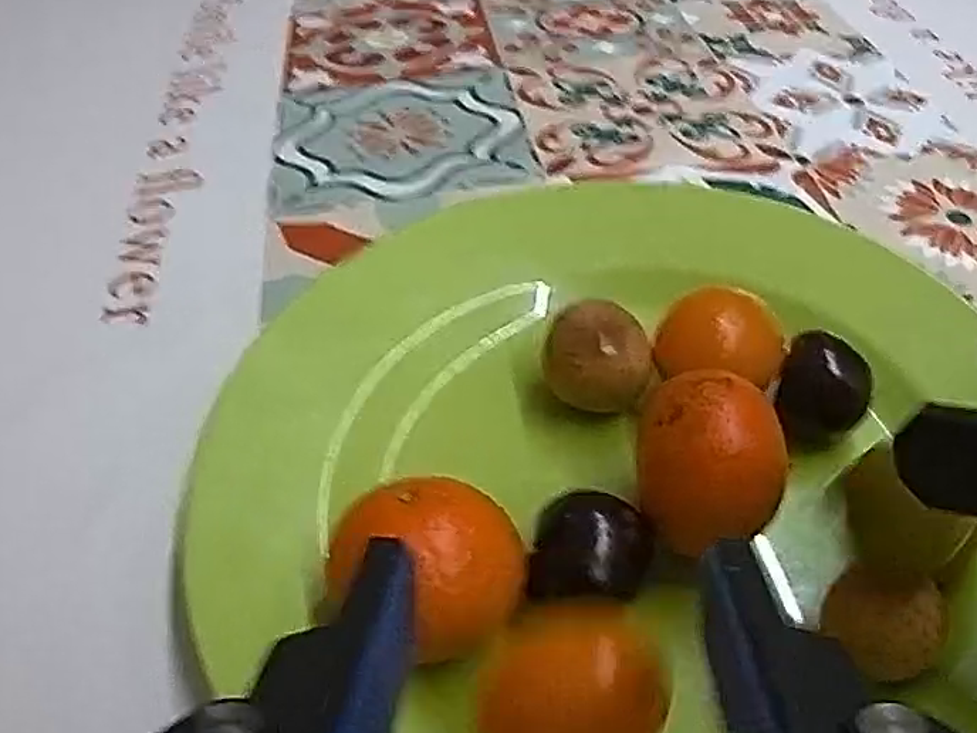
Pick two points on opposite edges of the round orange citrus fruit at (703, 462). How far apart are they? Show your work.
Physical span ≈ 3.1 cm
Endpoints: (636, 468), (786, 455)
Span in the image = √((786 - 636)² + (468 - 455)²) = 151 px
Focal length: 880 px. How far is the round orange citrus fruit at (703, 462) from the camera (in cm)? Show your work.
Distance from the camera = focal length · physical span / span in the image = 880 · 3.1 / 151 = 18.1 cm
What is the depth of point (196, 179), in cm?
30.8
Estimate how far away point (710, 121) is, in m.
0.34
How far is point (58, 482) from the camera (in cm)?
20.7
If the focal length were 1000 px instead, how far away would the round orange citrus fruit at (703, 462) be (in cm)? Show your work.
Distance from the camera = focal length · physical span / span in the image = 1000 · 3.1 / 151 = 20.5 cm
